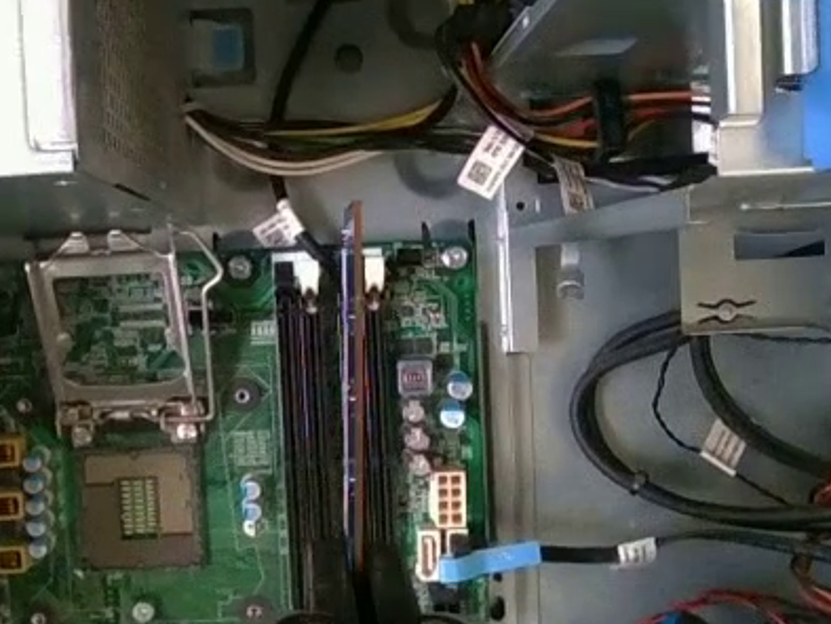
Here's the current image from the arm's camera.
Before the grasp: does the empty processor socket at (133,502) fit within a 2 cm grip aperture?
No.
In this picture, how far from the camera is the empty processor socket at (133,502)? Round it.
That's 28 cm.
